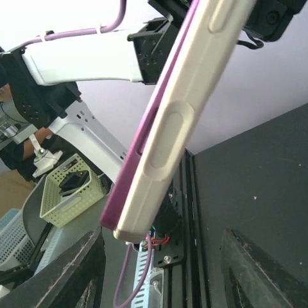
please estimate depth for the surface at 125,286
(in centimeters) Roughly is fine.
~51 centimeters
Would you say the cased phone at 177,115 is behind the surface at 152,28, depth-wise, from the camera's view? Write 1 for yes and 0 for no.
0
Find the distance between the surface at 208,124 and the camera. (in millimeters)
~759 millimeters
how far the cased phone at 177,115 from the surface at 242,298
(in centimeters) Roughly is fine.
~6 centimeters
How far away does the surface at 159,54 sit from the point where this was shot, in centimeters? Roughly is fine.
~27 centimeters
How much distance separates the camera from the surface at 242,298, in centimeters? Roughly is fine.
~8 centimeters
